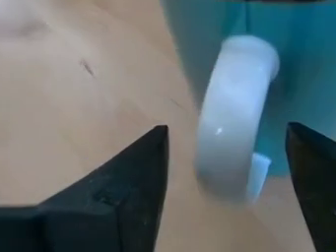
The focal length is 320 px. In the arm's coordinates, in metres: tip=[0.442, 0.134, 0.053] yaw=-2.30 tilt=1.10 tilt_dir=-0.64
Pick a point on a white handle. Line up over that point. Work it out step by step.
White handle: at (230, 120)
Going straight down, the gripper lands at: (230, 140)
Error right in the picture ~ 0.002 m
Error up in the picture ~ -0.010 m (as if seen from straight overhead; perspective puts the point's pixel above the landing spot)
Picture right, in the arm's axes = (cos(yaw), sin(yaw)) = (cos(-2.30), sin(-2.30)) = (-0.666, -0.746)
Picture up, in the arm's axes = (-sin(yaw), cos(yaw)) = (0.746, -0.666)
Move = error right * picture right + error up * picture up = 0.002 * (-0.666, -0.746) + (-0.010) * (0.746, -0.666) = (-0.009, 0.005) m
Target = tip + move = (0.442, 0.134) + (-0.009, 0.005) = (0.433, 0.139) m
Length of the move = sqrt((-0.009)**2 + 0.005**2) = 0.010 m
Lined up to begin with (within 0.02 m)? 0.010 < 0.02, so yes
